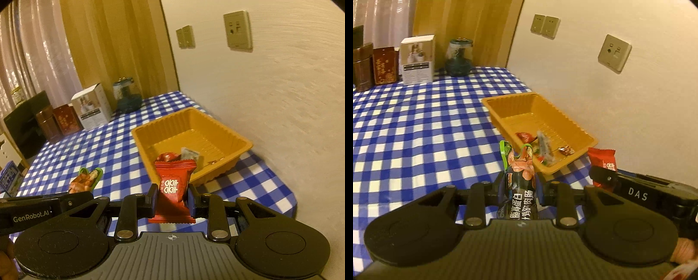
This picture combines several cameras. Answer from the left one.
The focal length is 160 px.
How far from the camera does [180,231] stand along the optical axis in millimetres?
258

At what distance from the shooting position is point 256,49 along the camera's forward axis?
23.6 cm

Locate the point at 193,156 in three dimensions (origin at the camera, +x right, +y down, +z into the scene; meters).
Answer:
(0.051, 0.018, 0.369)

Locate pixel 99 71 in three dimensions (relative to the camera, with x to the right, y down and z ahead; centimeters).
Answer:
(-36.4, -39.4, 69.4)

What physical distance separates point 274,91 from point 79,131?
2.714 ft

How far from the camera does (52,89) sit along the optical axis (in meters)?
1.300

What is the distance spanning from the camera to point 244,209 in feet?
0.242

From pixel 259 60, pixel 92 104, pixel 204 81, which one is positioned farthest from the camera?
pixel 92 104

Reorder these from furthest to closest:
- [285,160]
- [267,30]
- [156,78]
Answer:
[156,78] > [285,160] > [267,30]

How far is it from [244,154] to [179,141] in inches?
7.54

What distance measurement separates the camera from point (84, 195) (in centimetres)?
16.2

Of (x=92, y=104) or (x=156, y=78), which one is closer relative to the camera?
(x=92, y=104)

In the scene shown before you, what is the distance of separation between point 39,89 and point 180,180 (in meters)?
1.940

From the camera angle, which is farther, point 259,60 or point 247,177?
point 247,177

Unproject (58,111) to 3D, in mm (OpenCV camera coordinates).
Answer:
(-563, -186, 643)

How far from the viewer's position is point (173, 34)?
62.9 cm

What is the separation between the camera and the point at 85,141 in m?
0.630

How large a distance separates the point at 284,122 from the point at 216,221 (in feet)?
0.890

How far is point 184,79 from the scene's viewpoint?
2.425 ft

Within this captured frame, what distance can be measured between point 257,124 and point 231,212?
0.310m

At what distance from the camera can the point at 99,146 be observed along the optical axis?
57.0 cm

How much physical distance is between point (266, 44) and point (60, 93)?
181.1 cm

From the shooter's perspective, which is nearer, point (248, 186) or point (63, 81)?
point (248, 186)
